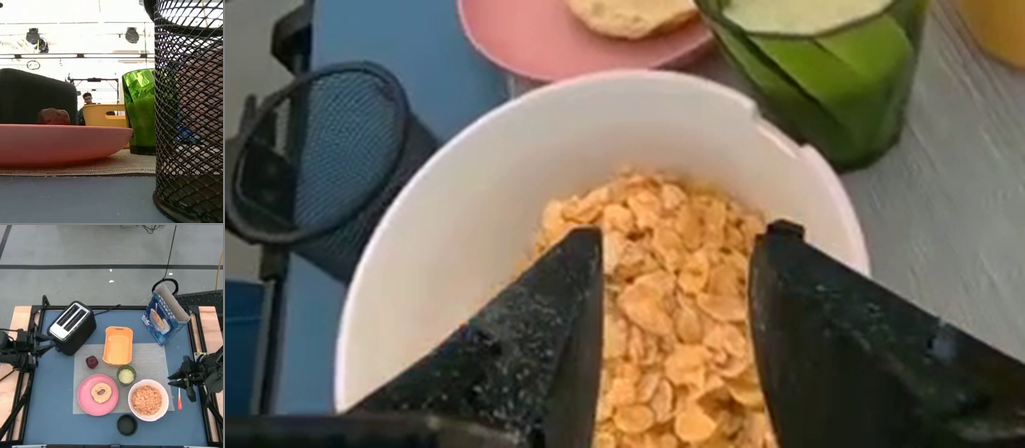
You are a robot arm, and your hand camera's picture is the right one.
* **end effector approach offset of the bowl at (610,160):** 185 mm
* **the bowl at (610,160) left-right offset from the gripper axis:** 5 mm to the left
